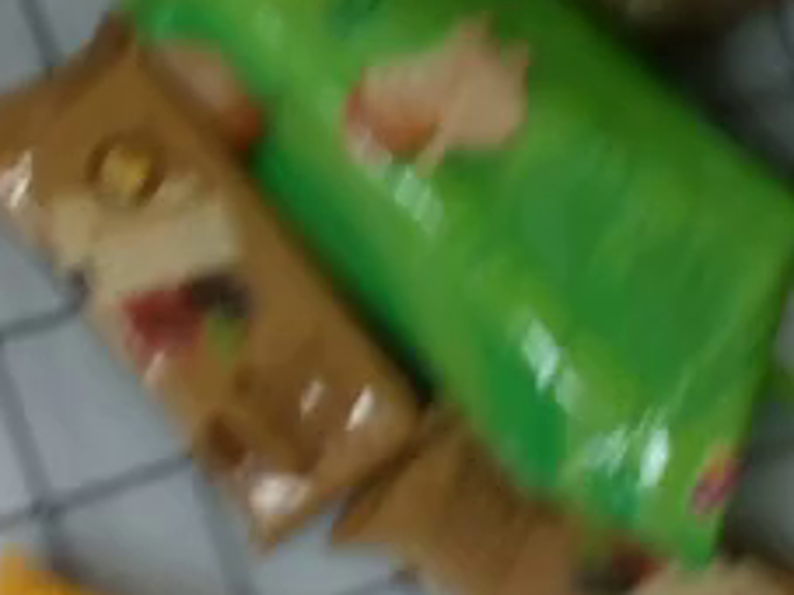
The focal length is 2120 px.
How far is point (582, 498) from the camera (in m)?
0.52
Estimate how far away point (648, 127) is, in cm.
53.5
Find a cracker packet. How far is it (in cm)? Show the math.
Position in the image: (124, 183)
Endpoints: (44, 77), (375, 466)
Size in the image = √((375 - 44)² + (466 - 77)²) = 511 px
True size ≈ 13.1 cm
Depth = focal length · true size / size in the image = 2120 · 13.1 / 511 = 54.3 cm
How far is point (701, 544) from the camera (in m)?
0.52
